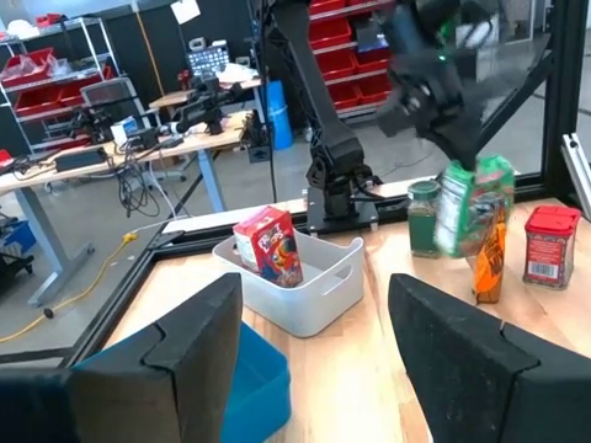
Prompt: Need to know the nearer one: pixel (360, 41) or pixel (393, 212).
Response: pixel (393, 212)

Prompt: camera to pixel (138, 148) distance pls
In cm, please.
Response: roughly 209.1 cm

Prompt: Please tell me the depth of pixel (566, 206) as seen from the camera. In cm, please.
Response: roughly 66.1 cm

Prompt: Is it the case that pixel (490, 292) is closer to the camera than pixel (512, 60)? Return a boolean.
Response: false

